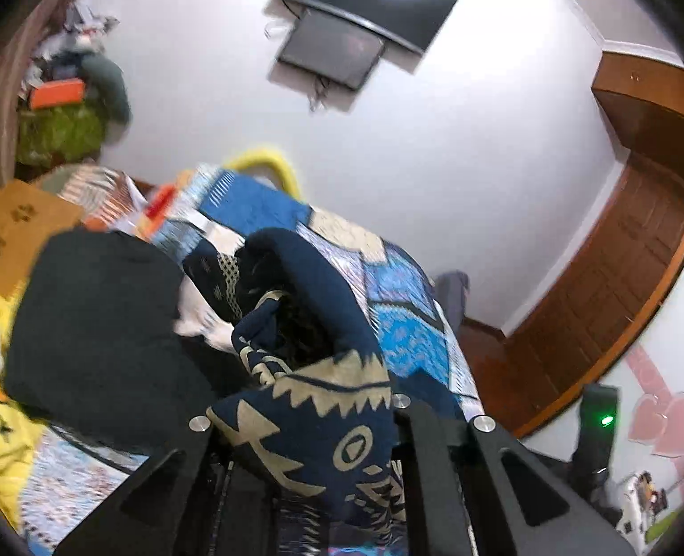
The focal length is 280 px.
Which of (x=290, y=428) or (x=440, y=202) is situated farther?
(x=440, y=202)

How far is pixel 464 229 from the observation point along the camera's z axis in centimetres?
143.3

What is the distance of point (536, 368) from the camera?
5.042 feet

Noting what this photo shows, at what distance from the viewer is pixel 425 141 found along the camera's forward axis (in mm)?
1142

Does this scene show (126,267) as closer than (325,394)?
No

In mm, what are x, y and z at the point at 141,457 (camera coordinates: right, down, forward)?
(-185, 165, 158)

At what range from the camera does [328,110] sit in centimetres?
104.3

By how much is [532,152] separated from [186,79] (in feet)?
6.018

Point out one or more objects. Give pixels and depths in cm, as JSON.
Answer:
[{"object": "navy patterned garment", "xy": [315, 419], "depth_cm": 6.3}]

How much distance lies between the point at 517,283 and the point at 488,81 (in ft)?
4.551

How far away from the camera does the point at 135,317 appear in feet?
0.778

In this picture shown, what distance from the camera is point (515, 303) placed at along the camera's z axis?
1836 millimetres

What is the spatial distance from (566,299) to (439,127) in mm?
1519

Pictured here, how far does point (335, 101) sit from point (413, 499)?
4.183 feet

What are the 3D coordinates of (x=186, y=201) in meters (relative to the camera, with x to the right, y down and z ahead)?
(-0.268, -0.133, 0.405)

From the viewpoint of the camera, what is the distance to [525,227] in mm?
1444

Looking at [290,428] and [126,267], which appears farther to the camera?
[126,267]

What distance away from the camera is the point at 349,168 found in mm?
1209
